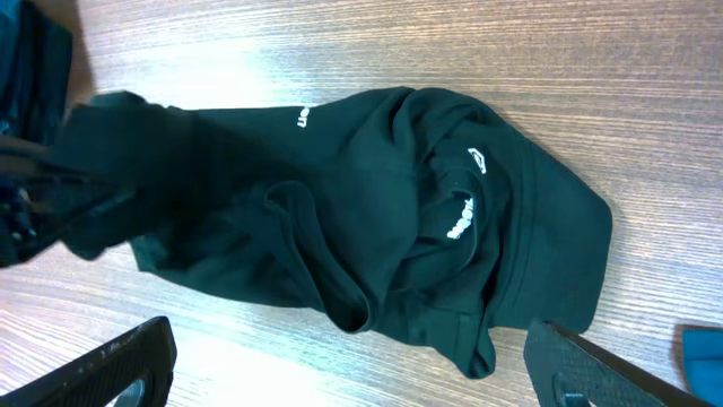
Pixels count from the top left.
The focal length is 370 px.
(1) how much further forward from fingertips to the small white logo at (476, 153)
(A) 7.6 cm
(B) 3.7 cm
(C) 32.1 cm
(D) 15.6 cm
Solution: D
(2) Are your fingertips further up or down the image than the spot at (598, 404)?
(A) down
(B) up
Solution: B
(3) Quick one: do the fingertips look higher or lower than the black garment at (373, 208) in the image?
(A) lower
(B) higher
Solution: A
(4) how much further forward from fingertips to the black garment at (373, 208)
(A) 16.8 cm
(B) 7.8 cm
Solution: A
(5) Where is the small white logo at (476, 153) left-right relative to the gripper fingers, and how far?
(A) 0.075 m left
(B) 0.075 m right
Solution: B
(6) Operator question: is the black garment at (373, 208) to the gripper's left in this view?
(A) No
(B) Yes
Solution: A
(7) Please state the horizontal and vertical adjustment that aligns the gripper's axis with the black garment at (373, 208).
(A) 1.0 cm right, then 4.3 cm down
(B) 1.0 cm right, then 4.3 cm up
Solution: A
